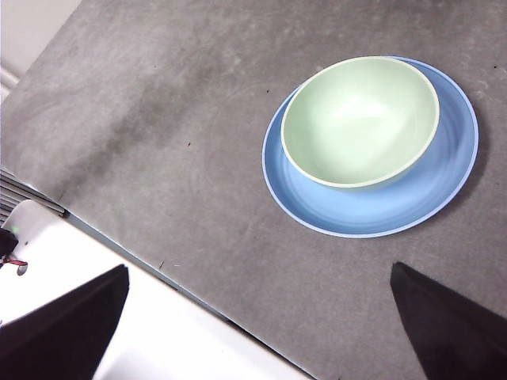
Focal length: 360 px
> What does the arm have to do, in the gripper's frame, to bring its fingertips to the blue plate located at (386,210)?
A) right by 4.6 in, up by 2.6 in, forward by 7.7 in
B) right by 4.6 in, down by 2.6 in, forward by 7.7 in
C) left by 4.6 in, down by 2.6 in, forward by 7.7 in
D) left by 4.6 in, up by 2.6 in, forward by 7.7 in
B
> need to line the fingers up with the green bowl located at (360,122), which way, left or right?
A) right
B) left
A
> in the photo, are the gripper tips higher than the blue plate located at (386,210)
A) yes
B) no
B
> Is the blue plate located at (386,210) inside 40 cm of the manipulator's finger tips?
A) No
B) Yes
B
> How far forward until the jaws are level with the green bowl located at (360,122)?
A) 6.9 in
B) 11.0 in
B
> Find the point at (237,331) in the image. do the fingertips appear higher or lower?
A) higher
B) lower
A
